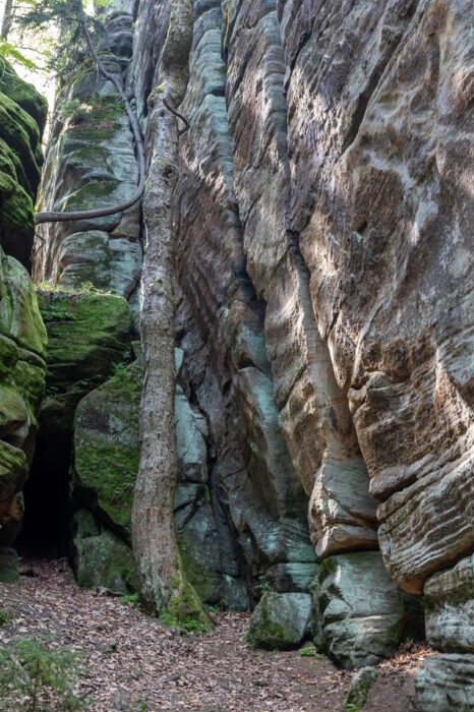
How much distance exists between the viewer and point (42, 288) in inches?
630

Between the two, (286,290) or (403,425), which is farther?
(286,290)

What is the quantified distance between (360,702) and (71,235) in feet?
53.7

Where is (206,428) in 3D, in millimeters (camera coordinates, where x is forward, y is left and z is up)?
(14402, 660, -1594)

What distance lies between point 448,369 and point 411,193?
2462 mm

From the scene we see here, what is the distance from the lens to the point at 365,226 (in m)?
9.23

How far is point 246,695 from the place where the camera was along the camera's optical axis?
7624 millimetres

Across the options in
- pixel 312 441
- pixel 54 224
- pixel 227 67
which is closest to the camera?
pixel 312 441

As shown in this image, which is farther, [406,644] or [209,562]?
[209,562]

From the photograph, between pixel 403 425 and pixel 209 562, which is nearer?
pixel 403 425

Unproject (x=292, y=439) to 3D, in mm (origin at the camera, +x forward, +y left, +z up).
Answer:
(10926, -927, -1396)

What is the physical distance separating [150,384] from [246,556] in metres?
3.62

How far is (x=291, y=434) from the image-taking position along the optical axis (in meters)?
10.9

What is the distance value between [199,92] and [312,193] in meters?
8.20

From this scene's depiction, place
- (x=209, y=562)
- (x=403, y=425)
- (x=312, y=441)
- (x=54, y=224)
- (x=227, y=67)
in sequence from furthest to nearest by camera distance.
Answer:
(x=54, y=224), (x=227, y=67), (x=209, y=562), (x=312, y=441), (x=403, y=425)

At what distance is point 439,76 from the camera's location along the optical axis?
25.1 feet

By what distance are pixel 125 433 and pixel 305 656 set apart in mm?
5705

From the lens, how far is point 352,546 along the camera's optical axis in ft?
30.5

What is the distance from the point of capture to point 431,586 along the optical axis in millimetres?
7294

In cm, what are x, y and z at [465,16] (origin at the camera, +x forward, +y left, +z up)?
(722, -260, 386)

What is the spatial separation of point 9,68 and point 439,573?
1579cm

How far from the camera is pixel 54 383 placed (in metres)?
13.8

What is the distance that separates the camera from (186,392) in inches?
613
